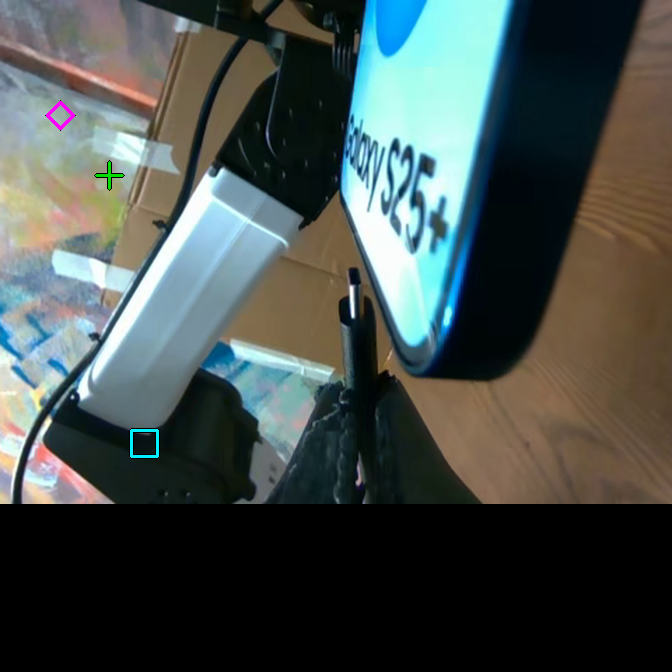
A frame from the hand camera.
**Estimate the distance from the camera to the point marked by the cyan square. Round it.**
About 27 centimeters from the camera.

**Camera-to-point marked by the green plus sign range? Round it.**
That's 89 centimeters.

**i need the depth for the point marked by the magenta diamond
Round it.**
The point marked by the magenta diamond sits about 87 centimeters away.

